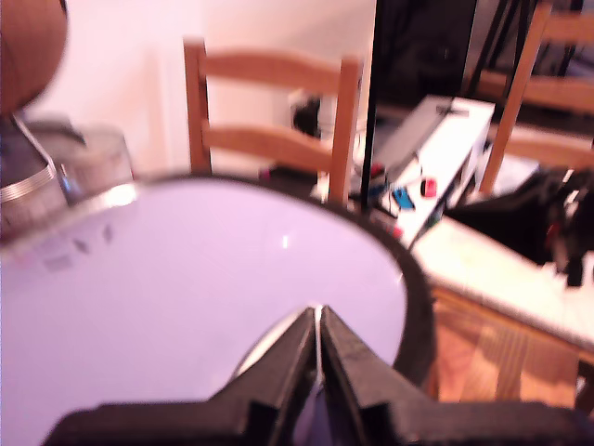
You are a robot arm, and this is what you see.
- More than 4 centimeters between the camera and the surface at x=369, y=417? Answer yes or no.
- Yes
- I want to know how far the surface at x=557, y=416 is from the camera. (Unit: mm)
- 54 millimeters
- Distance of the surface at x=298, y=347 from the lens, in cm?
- 10.2 centimeters
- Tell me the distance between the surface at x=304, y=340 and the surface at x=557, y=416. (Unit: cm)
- 6.1 centimeters
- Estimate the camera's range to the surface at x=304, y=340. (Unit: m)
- 0.106 meters
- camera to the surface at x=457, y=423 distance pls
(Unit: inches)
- 2.1 inches
